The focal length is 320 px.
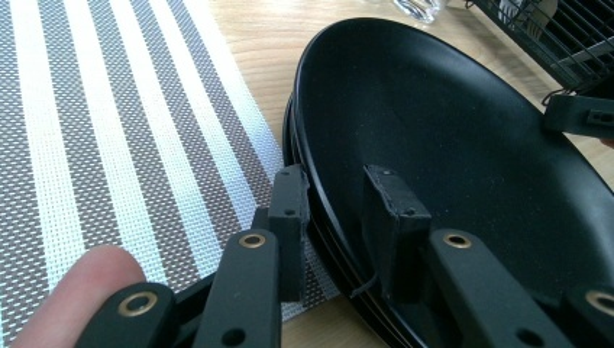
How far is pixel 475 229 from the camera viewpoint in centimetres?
17.8

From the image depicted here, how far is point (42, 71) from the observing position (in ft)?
0.47

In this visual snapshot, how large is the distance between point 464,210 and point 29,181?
0.21m

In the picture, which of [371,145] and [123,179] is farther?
[371,145]

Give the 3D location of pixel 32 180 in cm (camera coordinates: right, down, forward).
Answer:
(-10.3, 0.3, 11.7)

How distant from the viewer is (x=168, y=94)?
164 mm

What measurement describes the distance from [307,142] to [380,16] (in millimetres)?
274

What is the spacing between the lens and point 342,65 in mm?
181

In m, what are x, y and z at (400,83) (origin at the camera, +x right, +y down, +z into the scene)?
(0.062, -0.060, 0.207)

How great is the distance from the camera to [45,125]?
131 mm

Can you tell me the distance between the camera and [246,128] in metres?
0.17

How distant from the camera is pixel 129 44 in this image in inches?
6.83

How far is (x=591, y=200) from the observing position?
0.20m

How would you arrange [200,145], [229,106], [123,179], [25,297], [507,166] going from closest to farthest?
[25,297] < [123,179] < [200,145] < [229,106] < [507,166]

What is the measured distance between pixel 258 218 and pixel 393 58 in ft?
0.54

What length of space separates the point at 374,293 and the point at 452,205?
0.12m

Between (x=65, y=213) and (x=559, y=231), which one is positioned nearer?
(x=65, y=213)

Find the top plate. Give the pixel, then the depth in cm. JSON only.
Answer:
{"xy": [448, 123], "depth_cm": 21.4}
